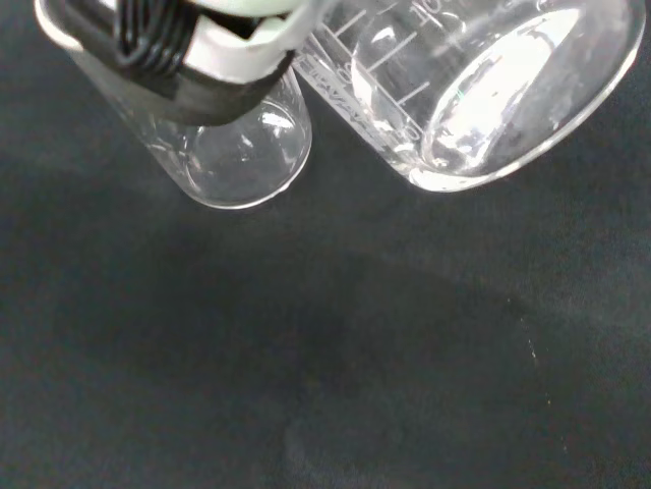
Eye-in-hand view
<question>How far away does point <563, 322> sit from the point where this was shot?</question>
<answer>0.212 m</answer>
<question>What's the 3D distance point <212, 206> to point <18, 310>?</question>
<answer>0.089 m</answer>
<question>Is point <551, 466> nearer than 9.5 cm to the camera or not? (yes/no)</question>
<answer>no</answer>
